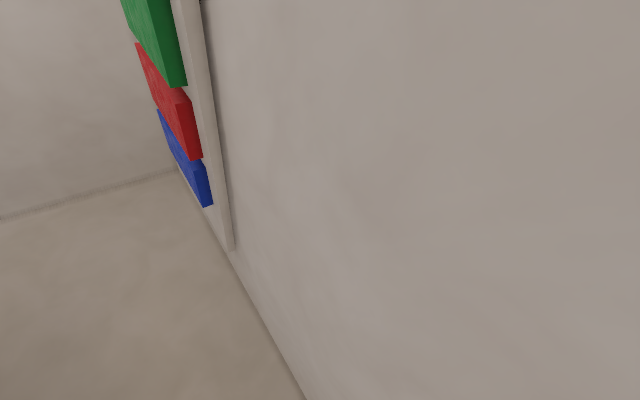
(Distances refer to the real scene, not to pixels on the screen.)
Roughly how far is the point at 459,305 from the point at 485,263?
96 millimetres

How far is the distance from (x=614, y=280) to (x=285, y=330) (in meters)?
1.458

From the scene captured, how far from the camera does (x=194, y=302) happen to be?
198.3cm

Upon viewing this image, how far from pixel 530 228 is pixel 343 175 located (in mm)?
293

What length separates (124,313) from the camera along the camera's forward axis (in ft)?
6.094

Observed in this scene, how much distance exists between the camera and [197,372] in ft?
5.626

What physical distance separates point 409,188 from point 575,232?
0.589 feet

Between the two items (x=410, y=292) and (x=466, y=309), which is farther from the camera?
(x=410, y=292)

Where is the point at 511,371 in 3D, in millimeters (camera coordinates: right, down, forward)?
(260, 233, 353)

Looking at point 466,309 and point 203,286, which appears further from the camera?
point 203,286

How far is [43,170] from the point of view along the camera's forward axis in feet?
6.799

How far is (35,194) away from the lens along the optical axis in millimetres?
2156

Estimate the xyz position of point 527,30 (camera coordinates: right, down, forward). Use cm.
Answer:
(17.2, -14.1, 21.6)

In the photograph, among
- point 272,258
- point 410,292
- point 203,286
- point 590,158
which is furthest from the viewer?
point 203,286

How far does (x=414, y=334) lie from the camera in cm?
49.9

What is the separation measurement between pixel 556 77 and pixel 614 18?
43 millimetres

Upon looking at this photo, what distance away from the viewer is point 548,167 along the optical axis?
23.9 centimetres

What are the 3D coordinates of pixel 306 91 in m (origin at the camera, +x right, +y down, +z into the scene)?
(-0.025, -0.204, 0.488)

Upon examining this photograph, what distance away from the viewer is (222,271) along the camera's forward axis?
2172 mm

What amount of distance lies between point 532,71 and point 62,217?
3135 millimetres

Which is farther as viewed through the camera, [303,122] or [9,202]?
[9,202]

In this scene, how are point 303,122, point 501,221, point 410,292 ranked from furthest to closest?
1. point 303,122
2. point 410,292
3. point 501,221

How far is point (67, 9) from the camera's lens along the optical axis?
5.150 ft
